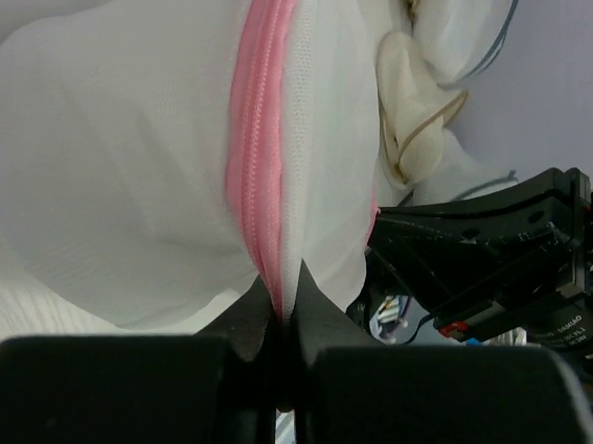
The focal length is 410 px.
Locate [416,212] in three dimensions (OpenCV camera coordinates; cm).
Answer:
(7.3, -0.6, 25.2)

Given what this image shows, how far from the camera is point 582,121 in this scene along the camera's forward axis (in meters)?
0.59

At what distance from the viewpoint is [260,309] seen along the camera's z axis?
3.77 inches

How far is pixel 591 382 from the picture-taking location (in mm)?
228

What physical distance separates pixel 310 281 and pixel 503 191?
0.539 feet

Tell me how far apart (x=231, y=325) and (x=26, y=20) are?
0.21 meters

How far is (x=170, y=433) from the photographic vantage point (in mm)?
30

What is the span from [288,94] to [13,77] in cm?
13.0

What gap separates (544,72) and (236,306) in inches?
26.20

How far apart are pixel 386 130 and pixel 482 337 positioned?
0.34m

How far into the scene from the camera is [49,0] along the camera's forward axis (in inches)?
8.11

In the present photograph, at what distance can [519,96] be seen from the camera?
623mm

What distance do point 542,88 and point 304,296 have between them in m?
0.65

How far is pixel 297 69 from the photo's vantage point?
104 mm

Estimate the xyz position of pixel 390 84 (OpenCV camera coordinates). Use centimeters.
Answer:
(11.7, -17.1, 50.6)

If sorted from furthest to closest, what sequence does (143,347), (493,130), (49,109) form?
(493,130) > (49,109) > (143,347)

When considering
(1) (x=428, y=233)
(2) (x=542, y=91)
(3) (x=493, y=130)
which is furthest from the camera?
(3) (x=493, y=130)

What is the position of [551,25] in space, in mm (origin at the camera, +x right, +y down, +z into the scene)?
(355, -273, 566)

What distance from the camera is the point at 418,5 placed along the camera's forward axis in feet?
1.81

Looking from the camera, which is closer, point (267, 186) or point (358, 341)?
point (358, 341)

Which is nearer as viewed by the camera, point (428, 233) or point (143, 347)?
point (143, 347)

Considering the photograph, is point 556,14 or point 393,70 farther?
point 556,14

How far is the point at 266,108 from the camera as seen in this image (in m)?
0.10
